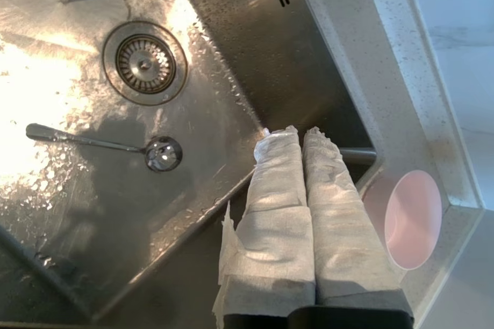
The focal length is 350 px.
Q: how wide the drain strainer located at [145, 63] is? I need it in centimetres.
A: 11.5 centimetres.
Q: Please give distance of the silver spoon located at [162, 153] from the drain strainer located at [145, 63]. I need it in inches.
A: 5.1 inches.
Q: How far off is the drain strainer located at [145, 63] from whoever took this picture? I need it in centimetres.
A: 49.5 centimetres.
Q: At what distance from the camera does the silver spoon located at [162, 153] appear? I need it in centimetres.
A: 50.8 centimetres.
